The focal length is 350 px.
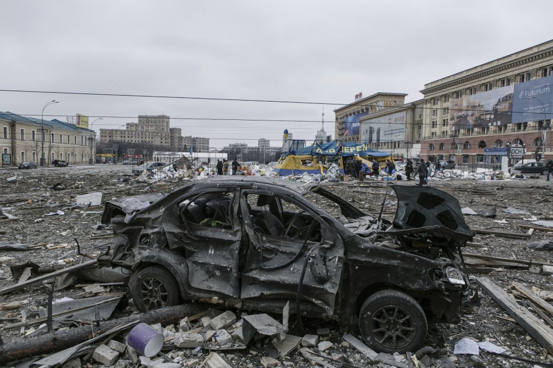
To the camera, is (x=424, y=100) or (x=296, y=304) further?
(x=424, y=100)

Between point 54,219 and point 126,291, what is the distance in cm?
683

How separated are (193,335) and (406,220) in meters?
2.70

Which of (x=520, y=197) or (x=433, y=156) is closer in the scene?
(x=520, y=197)

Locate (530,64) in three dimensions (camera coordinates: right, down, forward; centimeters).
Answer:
(3836, -1803, 5256)

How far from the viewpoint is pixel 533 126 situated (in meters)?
50.1

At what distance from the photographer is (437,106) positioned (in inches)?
2938

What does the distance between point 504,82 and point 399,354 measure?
68.2 meters

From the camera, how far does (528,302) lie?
463cm

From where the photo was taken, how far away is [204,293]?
12.8 ft

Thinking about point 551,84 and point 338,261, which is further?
point 551,84

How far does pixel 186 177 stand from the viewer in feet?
87.7

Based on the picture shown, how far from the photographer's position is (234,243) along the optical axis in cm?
386

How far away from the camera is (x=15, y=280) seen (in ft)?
17.5

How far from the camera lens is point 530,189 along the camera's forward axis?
61.3ft

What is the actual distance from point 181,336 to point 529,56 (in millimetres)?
65429

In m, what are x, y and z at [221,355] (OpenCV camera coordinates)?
(-0.54, 1.68, 3.41)

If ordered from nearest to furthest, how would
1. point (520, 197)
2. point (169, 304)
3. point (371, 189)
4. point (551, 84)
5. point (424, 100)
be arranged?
point (169, 304) < point (520, 197) < point (371, 189) < point (551, 84) < point (424, 100)

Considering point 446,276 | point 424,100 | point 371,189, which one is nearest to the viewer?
point 446,276

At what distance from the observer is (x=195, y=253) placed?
159 inches

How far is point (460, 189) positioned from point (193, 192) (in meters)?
18.0

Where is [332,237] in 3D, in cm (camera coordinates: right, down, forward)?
(58, 55, 356)

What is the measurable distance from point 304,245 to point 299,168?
25938mm
